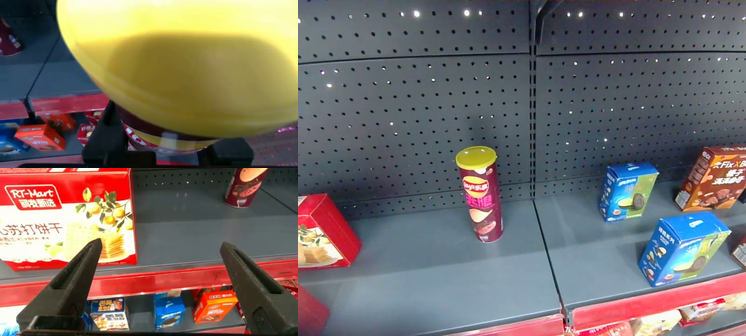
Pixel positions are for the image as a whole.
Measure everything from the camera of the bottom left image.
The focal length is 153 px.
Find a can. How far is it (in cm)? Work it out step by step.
Location: (244, 186)
Opposite edges: (232, 178), (257, 191)
Span in pixels = sqrt((257 - 232)^2 + (191 - 178)^2) = 28 px
Real span: about 6.9 cm
Depth = focal length * real span / span in pixels = 153 * 6.9 / 28 = 37.7 cm
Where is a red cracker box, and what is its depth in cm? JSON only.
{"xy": [65, 215], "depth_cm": 17.3}
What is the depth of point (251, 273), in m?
0.090
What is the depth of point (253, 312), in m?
0.084
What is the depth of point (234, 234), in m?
0.319
